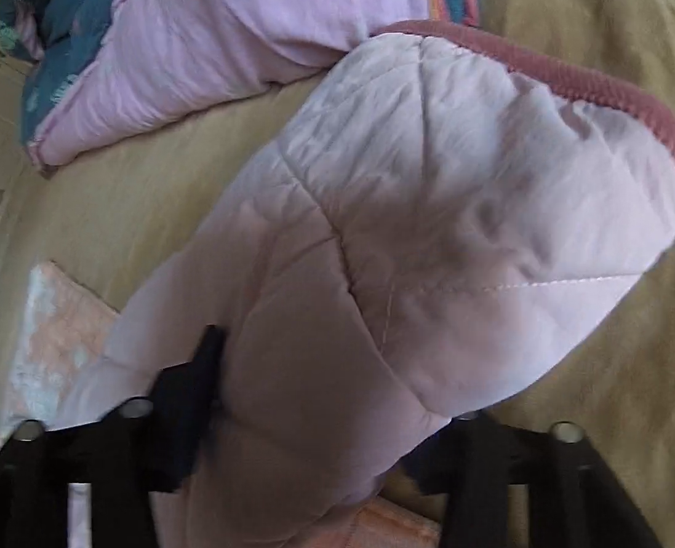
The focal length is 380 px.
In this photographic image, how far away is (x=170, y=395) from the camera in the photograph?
0.260ft

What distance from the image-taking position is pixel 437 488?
0.072 meters

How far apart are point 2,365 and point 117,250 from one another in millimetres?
493

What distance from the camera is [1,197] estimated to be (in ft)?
5.287

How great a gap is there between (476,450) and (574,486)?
0.022m

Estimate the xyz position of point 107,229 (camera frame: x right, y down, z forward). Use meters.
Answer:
(-0.180, -0.032, 0.255)

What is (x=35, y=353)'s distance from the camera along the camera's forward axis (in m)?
0.305

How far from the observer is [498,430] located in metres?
0.070

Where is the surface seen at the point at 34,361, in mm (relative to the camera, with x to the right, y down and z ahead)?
(-318, 104, 300)

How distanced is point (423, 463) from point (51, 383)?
31.9 centimetres

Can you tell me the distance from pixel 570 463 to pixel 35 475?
10.3cm

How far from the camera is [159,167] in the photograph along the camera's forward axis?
22.6 cm

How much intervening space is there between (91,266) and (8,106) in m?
2.429

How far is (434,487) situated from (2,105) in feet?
8.886

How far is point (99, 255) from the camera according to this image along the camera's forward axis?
250mm

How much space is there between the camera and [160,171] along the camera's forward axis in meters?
0.223

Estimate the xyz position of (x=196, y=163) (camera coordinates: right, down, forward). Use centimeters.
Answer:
(-8.0, -6.2, 19.7)

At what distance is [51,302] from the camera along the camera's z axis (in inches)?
12.01
